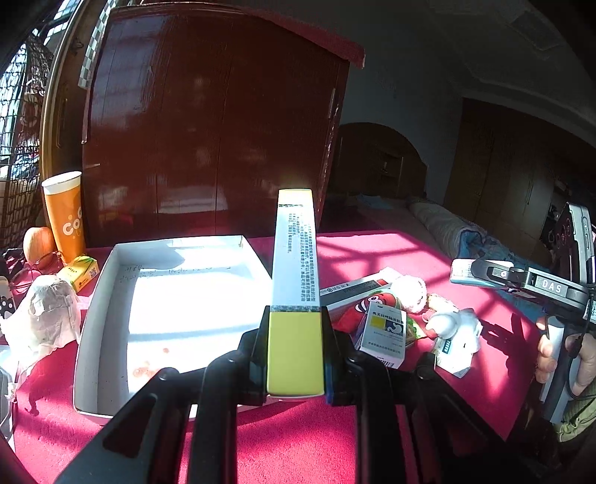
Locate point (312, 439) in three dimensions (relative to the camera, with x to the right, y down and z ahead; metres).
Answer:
(0.016, 0.181, 0.166)

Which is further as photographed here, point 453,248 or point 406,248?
point 453,248

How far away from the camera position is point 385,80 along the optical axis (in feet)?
6.036

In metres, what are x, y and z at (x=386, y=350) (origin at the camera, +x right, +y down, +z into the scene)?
(0.093, 0.102, 0.208)

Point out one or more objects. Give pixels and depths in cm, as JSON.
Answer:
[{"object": "yellow-and-white box", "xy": [294, 290], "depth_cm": 9.7}, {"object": "white tray", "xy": [112, 283], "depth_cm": 28.1}, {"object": "red worktop", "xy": [298, 439], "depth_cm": 16.5}, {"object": "scattered boxes", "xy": [384, 331], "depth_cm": 23.1}]

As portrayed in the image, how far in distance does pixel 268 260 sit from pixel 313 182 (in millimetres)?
218

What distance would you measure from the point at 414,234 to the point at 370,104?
4.730 ft

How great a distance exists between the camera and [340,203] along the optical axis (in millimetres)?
1682

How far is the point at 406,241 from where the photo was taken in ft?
2.151

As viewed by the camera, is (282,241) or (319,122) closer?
(282,241)

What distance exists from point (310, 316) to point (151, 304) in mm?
289

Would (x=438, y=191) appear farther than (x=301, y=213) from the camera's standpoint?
Yes

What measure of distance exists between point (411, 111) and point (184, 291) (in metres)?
2.998

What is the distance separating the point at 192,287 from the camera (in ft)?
1.089

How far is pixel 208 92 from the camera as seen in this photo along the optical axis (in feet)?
1.091

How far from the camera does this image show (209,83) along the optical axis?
1.066 ft

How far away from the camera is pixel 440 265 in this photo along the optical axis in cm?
54.1

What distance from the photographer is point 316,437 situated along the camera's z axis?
0.554ft
